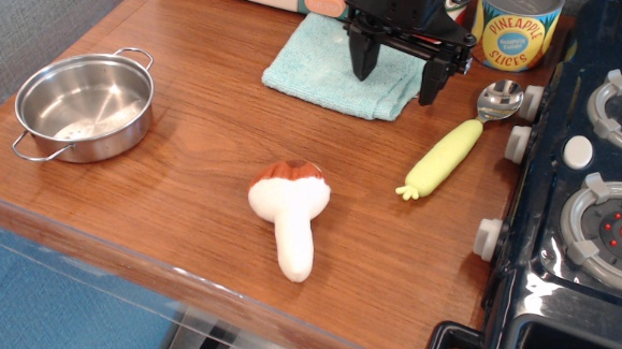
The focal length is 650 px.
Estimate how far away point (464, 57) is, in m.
0.47
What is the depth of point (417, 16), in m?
0.45
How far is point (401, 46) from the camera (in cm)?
48.7
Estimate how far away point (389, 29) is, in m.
0.49
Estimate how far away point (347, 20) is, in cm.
49.9
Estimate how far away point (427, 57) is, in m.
0.48
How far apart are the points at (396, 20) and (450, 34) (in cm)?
3.9
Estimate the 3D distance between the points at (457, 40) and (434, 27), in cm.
2.0
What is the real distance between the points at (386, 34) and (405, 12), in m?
0.04
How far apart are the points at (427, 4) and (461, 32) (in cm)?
3.4
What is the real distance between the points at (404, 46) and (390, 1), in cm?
4.3
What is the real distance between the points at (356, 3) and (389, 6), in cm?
3.1
